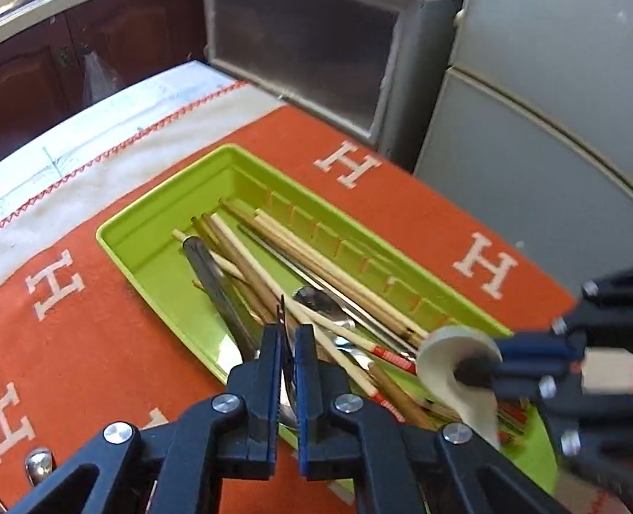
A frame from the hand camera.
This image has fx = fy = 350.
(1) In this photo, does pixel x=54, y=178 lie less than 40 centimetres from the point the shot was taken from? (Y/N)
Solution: Y
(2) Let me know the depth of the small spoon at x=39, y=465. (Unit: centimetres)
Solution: 13.5 centimetres
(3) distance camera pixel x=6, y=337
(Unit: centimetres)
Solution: 17.9 centimetres
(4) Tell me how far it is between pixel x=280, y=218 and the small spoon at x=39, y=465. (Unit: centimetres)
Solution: 24.2 centimetres
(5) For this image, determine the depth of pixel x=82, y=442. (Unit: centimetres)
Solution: 15.5 centimetres
